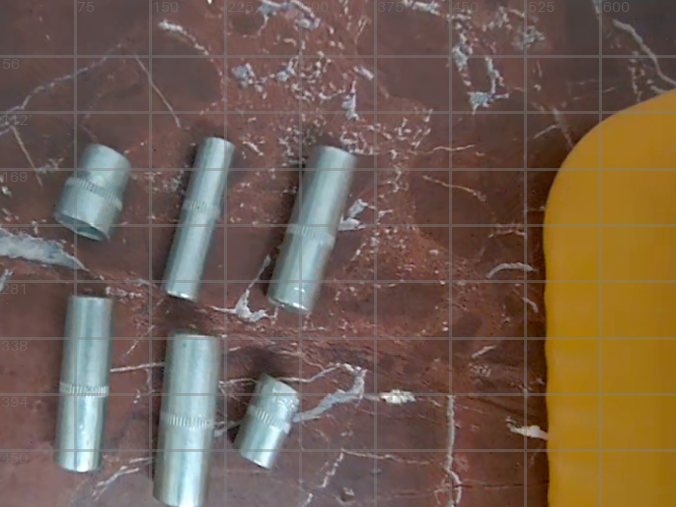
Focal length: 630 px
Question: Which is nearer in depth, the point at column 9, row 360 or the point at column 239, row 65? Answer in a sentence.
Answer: The point at column 9, row 360 is closer to the camera.

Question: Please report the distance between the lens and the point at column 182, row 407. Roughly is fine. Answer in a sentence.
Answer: It's roughly 181 millimetres from the lens.

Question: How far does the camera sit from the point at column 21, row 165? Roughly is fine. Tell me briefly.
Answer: 175 millimetres from the camera.

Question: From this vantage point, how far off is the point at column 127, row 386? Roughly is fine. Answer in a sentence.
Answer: I'd say 187 millimetres.

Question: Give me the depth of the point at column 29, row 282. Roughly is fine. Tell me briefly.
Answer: Around 175 millimetres.

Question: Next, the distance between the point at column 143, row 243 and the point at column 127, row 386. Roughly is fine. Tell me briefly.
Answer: Looks like 42 millimetres.

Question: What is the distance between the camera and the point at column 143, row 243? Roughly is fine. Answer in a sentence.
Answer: That's 191 millimetres.

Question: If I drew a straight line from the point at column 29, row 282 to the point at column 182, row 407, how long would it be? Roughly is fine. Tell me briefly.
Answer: Approximately 58 millimetres.

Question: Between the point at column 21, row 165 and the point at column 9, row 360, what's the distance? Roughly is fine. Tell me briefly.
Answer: Just about 56 millimetres.

